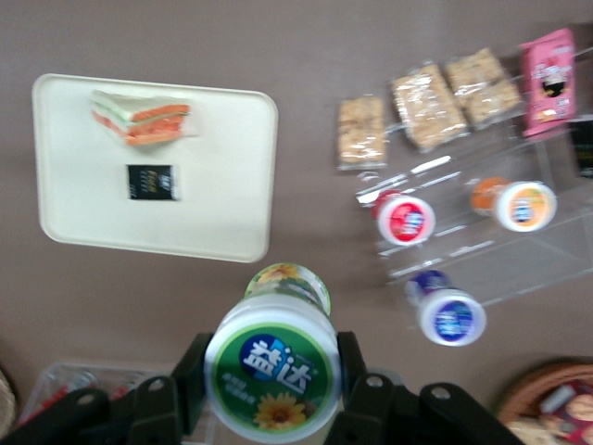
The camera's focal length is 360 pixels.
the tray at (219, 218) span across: 10.5 in
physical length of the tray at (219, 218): 15.2 in
